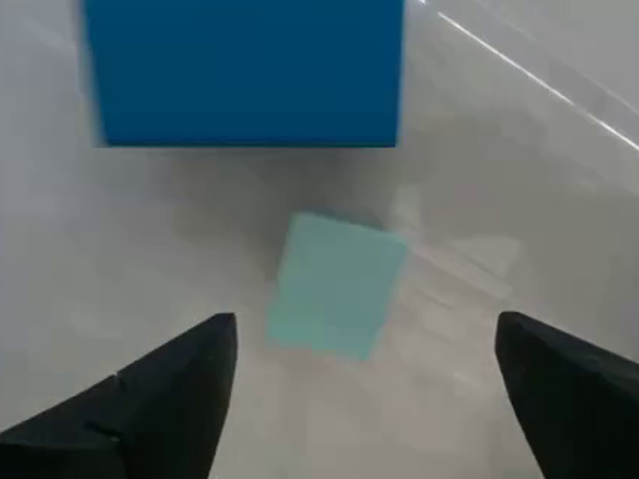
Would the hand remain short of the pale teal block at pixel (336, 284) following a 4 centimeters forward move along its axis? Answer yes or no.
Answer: No
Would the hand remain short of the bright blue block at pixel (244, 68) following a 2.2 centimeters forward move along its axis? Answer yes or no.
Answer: No
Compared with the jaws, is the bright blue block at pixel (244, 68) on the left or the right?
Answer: Left
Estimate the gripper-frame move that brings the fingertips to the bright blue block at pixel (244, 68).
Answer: 2.8 centimeters to the left, then 5.7 centimeters up, then 0.9 centimeters forward
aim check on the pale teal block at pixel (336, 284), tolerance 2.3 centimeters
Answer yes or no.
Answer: Yes
